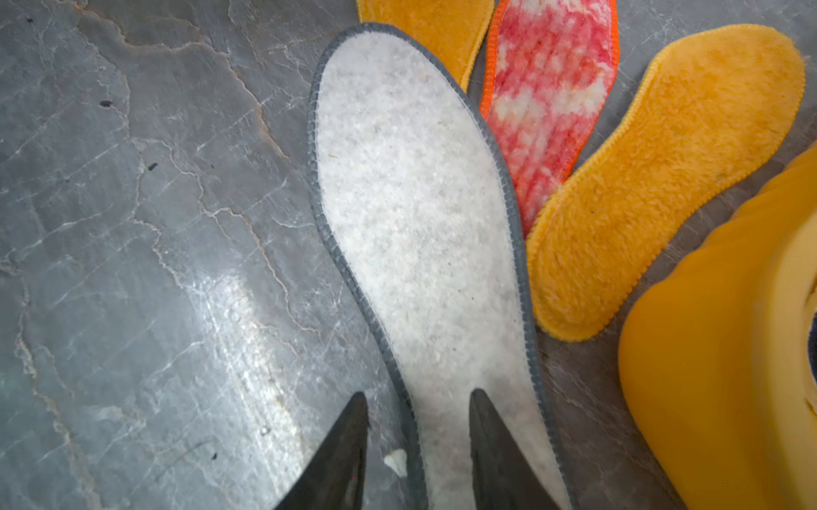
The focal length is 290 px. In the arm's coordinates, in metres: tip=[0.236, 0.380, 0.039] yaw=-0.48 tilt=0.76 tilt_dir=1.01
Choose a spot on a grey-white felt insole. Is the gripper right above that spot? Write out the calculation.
Grey-white felt insole: pixel (416, 198)
Spot straight below the gripper: (411, 399)
Gap right in the picture ~ 0.000 m
Gap up in the picture ~ 0.076 m
Picture right, in the arm's axes = (cos(yaw), sin(yaw)) = (cos(-0.48), sin(-0.48)) = (0.887, -0.462)
Picture up, in the arm's axes = (-sin(yaw), cos(yaw)) = (0.462, 0.887)
Move = gap right * picture right + gap up * picture up = 0.000 * (0.887, -0.462) + 0.076 * (0.462, 0.887) = (0.035, 0.067) m
New position = tip + move = (0.236, 0.380) + (0.035, 0.067) = (0.271, 0.447) m
Distance to move = sqrt(0.035**2 + 0.067**2) = 0.076 m
Lined up (within 0.02 m)? 0.076 >= 0.02, so no
